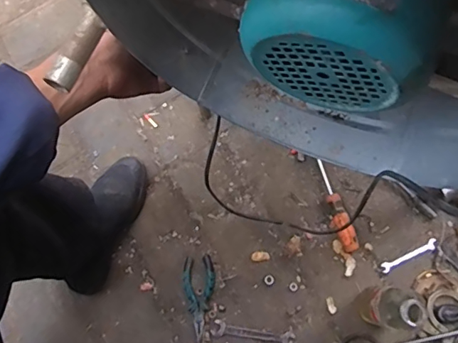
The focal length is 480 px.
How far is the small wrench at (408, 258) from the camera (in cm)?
87.9
